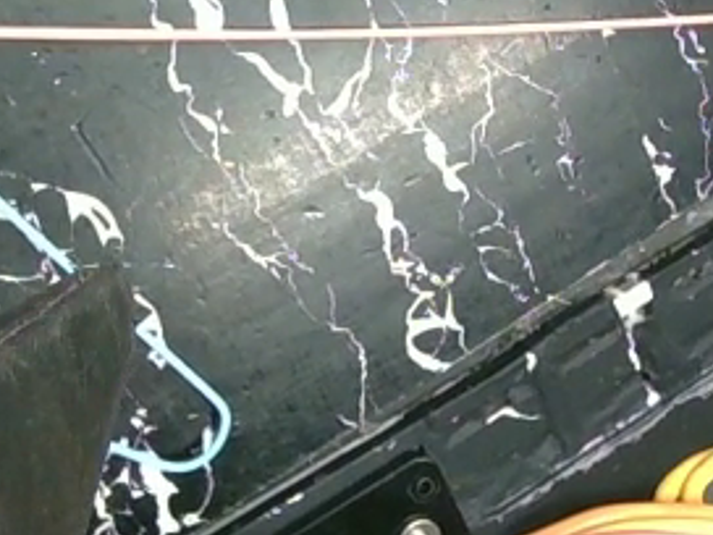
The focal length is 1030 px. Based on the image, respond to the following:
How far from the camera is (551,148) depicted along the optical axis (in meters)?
0.451

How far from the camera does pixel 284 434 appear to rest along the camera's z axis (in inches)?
17.39

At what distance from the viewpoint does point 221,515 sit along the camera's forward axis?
1.449 feet

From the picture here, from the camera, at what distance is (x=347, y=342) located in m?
0.442

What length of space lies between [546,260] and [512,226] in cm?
2.5

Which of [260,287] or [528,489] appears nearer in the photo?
[260,287]

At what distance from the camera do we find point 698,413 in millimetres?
510

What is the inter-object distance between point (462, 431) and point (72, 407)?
0.357 m

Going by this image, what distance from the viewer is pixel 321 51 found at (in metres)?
0.407

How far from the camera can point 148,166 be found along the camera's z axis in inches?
15.62

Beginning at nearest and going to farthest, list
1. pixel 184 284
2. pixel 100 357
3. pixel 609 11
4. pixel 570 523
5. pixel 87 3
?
pixel 100 357, pixel 87 3, pixel 184 284, pixel 609 11, pixel 570 523

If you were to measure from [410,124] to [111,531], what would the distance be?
20.2 cm

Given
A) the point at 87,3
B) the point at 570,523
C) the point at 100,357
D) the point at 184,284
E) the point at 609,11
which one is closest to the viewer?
the point at 100,357

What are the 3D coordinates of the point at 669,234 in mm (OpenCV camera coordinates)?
(150, -16, 484)

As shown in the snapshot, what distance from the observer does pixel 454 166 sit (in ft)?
1.437

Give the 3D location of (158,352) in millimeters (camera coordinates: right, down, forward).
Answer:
(-76, 32, 413)

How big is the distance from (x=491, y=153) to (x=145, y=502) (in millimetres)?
202

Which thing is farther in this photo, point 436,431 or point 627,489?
point 627,489

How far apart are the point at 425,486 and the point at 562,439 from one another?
72 millimetres

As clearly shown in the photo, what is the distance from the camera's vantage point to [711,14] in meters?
0.462

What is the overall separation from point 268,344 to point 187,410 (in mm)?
41

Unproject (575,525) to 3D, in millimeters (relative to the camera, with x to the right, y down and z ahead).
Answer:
(101, 118, 480)

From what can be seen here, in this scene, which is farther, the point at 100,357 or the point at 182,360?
the point at 182,360
